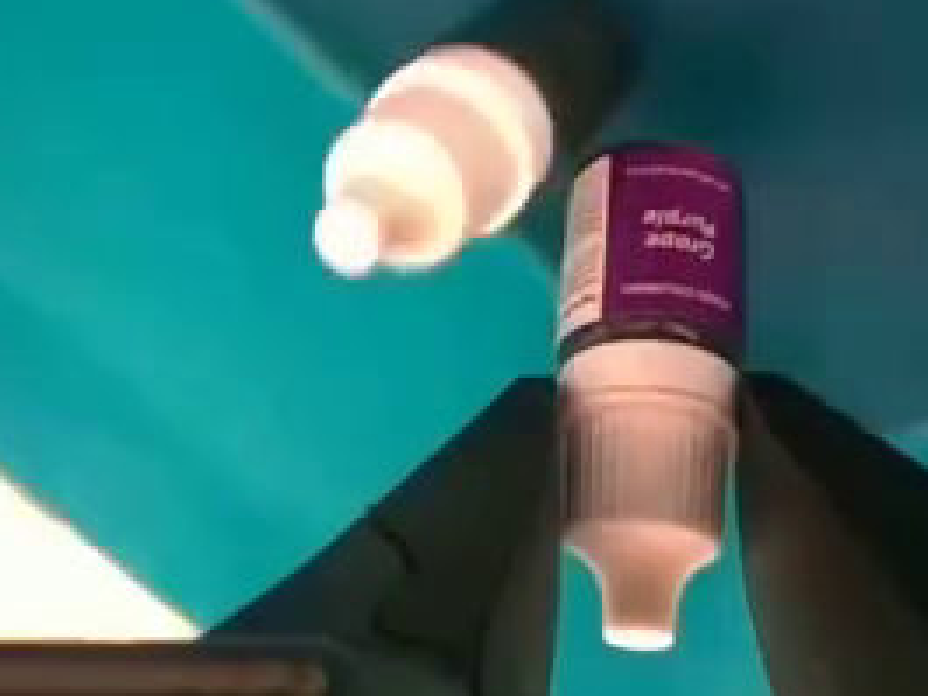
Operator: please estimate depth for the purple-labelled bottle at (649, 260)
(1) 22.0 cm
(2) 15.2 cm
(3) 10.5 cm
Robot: (3) 10.5 cm
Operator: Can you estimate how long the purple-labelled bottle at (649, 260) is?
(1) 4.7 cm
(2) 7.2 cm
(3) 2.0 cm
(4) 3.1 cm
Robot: (1) 4.7 cm
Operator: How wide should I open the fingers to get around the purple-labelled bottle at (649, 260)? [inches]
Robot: 0.6 in
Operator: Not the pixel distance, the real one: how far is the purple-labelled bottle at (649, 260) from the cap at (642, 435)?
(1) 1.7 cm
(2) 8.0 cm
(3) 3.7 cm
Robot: (1) 1.7 cm
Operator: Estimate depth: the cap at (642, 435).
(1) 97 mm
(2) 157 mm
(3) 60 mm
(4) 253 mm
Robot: (1) 97 mm
